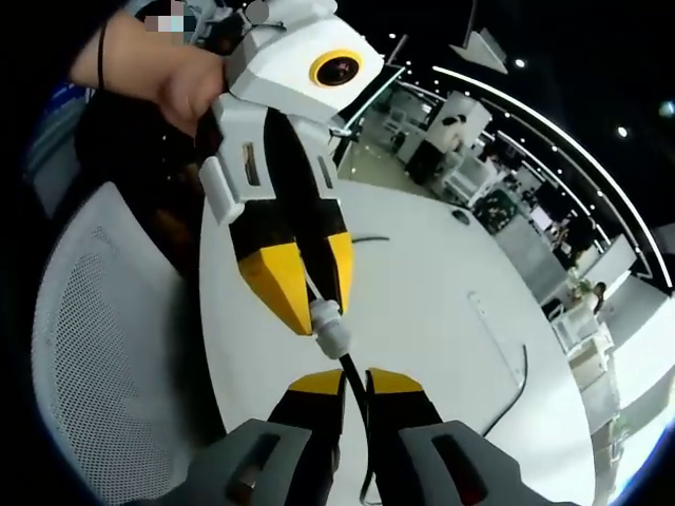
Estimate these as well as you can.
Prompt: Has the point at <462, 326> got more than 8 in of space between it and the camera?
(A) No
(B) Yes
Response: B

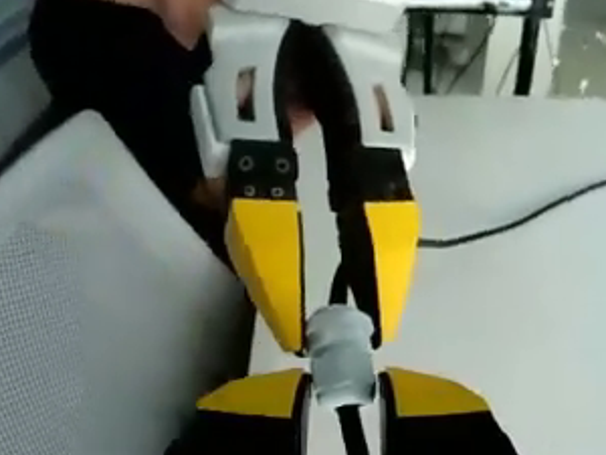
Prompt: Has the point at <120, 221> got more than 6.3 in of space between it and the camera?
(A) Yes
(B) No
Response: A

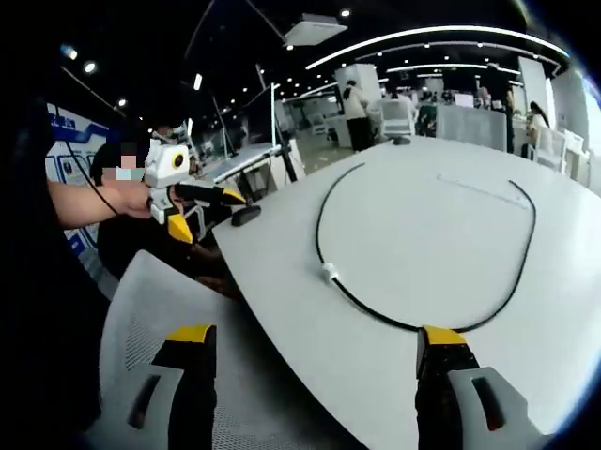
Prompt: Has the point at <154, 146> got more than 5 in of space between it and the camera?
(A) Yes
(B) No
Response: A

